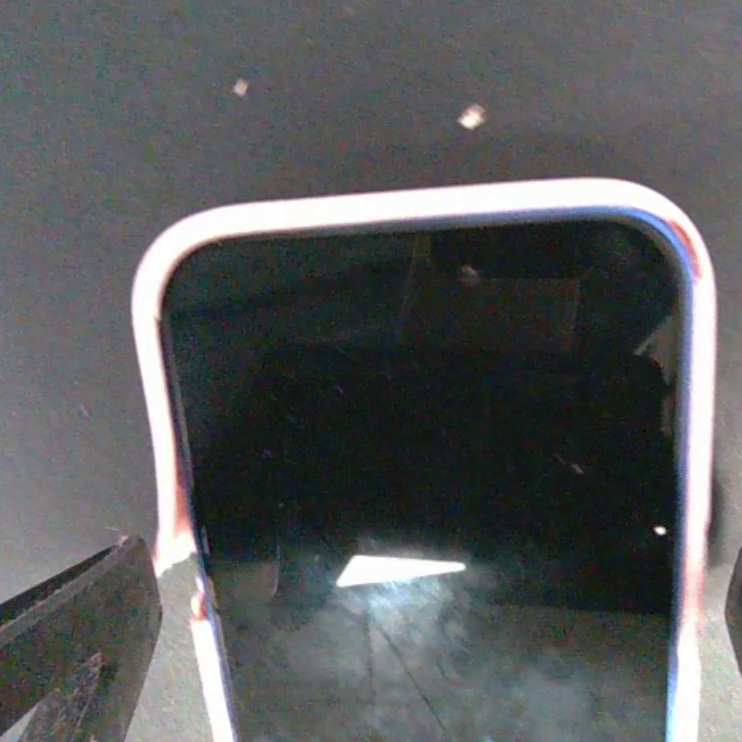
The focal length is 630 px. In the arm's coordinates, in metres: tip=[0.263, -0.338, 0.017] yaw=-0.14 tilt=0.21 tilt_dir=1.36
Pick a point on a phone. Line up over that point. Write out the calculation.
Phone: at (430, 400)
Going straight down, the gripper lands at: (441, 561)
Offset right in the image: about -0.002 m
Offset up in the image: about 0.027 m
Image right, in the arm's axes = (cos(yaw), sin(yaw)) = (cos(-0.14), sin(-0.14)) = (0.990, -0.140)
Image up, in the arm's axes = (-sin(yaw), cos(yaw)) = (0.140, 0.990)
Move = offset right * image right + offset up * image up = -0.002 * (0.990, -0.140) + 0.027 * (0.140, 0.990) = (0.002, 0.027) m
Target = tip + move = (0.263, -0.338) + (0.002, 0.027) = (0.265, -0.311) m
Distance to move = sqrt(0.002^2 + 0.027^2) = 0.027 m
Already lined up (within 0.02 m)? 0.027 >= 0.02, so no
